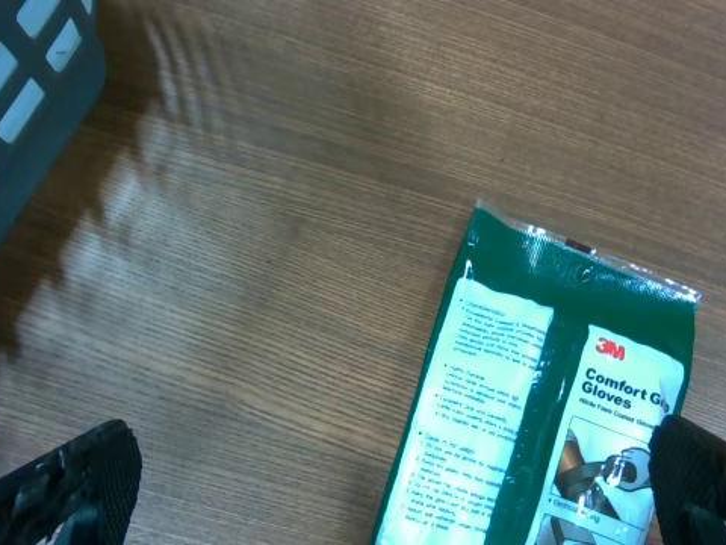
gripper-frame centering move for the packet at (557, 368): 8 cm to the right, 8 cm down.
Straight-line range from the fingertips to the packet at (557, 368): 17 cm.
